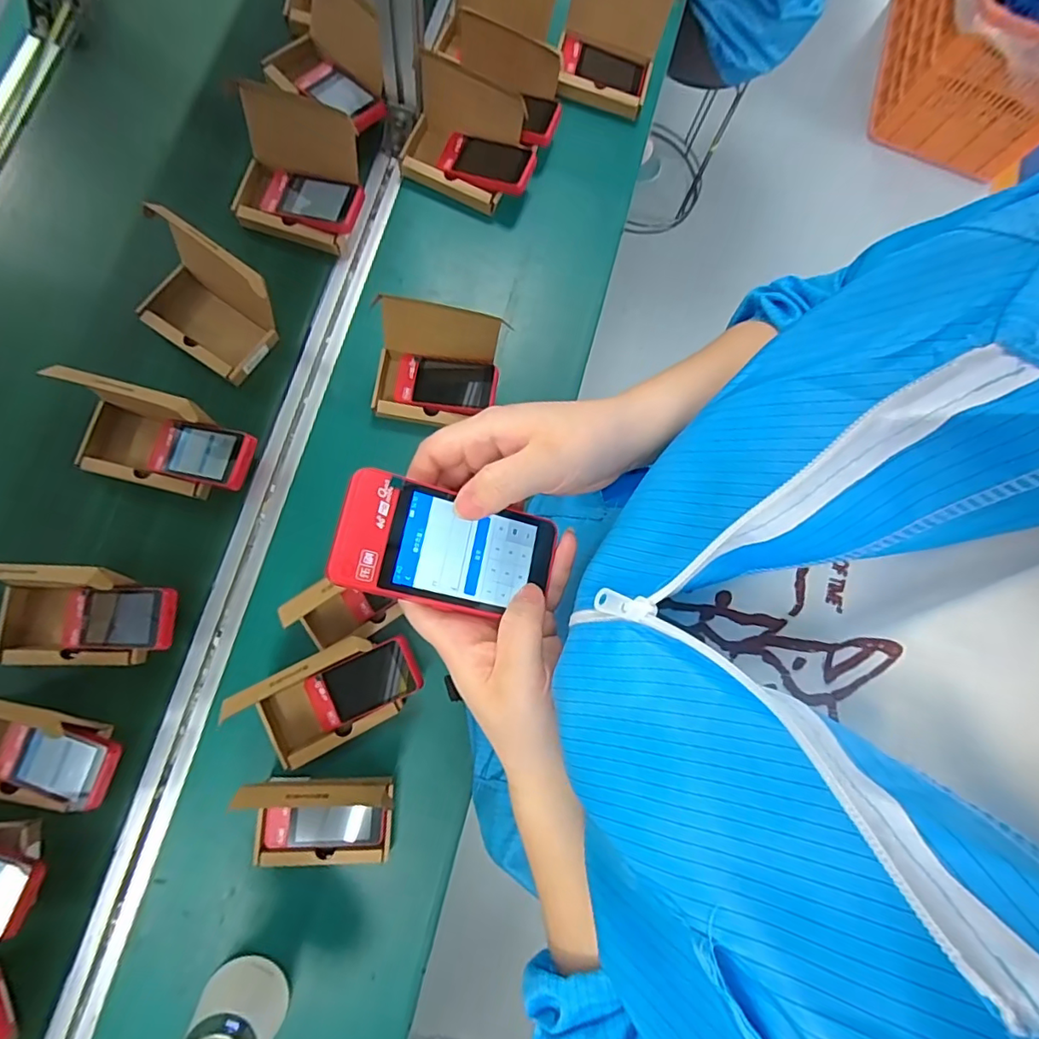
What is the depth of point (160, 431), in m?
0.571
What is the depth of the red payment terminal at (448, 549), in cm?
30.5
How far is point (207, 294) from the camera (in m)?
0.600
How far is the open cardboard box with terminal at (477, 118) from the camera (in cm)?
69.9
